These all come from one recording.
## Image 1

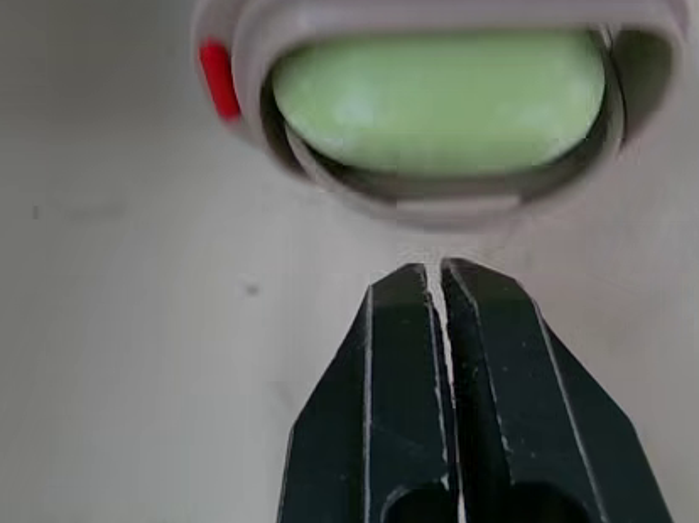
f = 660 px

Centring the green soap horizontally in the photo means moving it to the left.
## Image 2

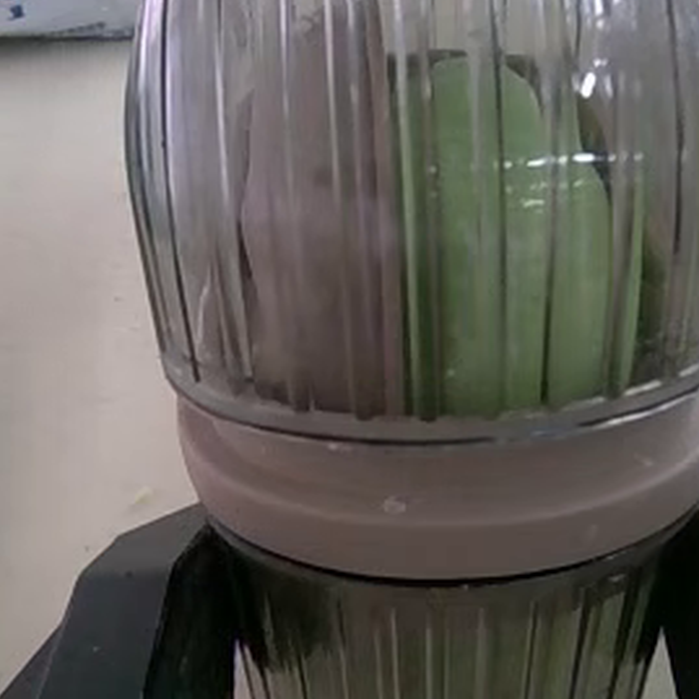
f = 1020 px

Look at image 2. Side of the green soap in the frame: right.
